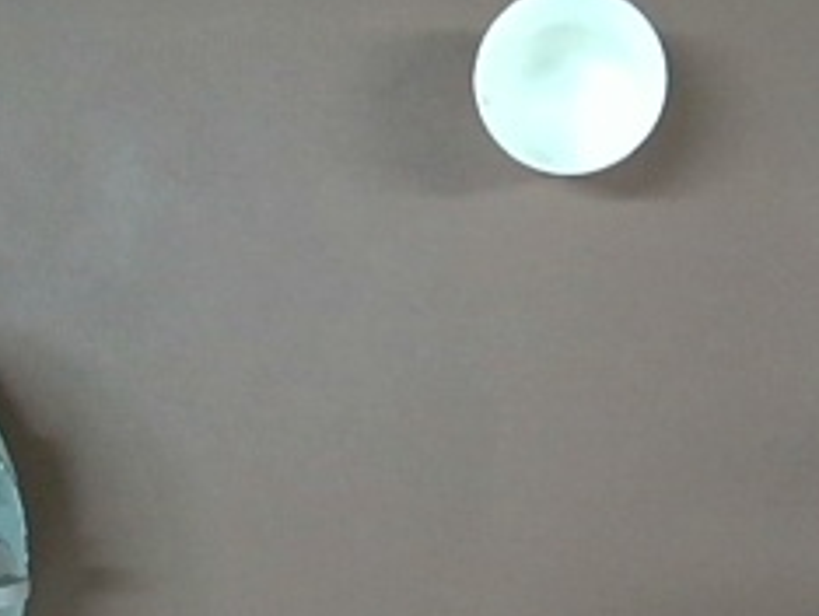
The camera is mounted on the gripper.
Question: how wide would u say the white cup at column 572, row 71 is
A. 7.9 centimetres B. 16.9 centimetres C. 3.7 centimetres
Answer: A.

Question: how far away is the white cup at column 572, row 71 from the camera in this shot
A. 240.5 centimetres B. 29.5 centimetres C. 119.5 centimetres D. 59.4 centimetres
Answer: D.

